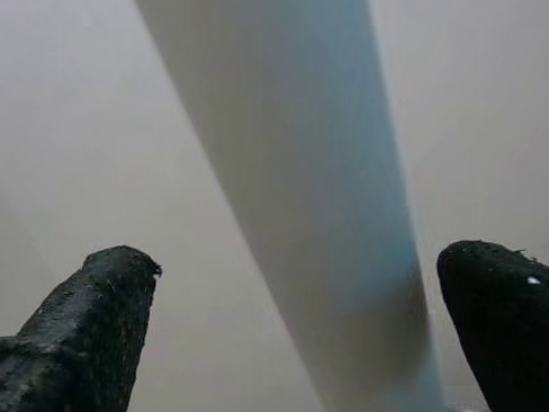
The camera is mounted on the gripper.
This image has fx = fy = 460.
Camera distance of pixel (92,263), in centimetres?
8
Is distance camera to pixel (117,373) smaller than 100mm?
Yes
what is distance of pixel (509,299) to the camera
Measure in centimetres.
8
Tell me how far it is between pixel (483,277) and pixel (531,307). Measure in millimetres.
12
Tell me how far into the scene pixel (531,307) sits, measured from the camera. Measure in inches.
3
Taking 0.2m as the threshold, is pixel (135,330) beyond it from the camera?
No
